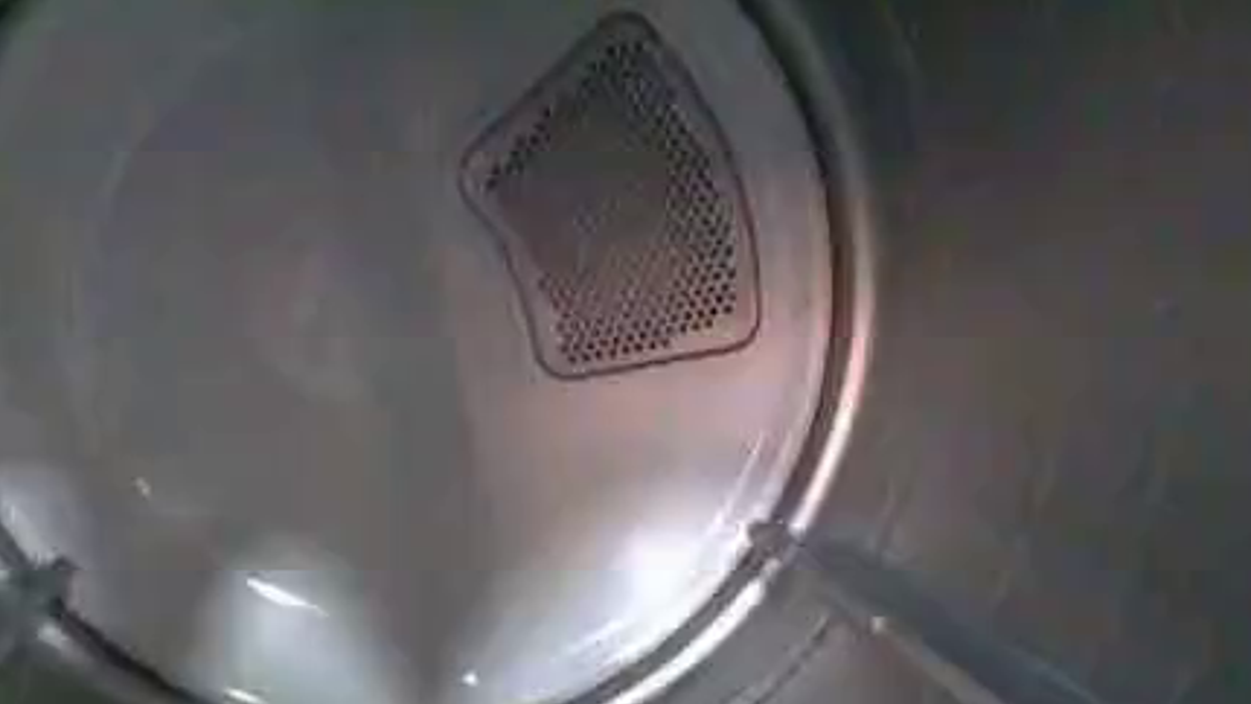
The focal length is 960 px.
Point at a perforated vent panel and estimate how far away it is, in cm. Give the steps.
Position in the image: (612, 202)
Edges: (553, 71), (679, 358)
Apparent span = sqrt((679 - 553)^2 + (358 - 71)^2) = 313 px
Actual span ≈ 20.9 cm
Distance from the camera = focal length * actual span / apparent span = 960 * 20.9 / 313 = 64.1 cm
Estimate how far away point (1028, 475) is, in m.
0.508
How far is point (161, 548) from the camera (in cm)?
66.2
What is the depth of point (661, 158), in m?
0.633
